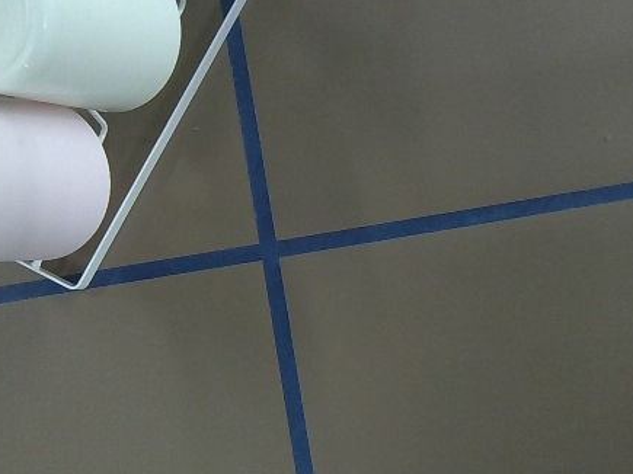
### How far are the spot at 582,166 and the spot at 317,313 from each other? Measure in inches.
7.0 in

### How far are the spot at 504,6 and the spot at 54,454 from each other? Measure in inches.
14.7 in

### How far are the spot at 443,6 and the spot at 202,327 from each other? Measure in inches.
9.4 in

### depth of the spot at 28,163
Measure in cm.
26.5 cm

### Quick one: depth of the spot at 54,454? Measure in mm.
389 mm

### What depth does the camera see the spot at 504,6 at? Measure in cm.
41.0 cm

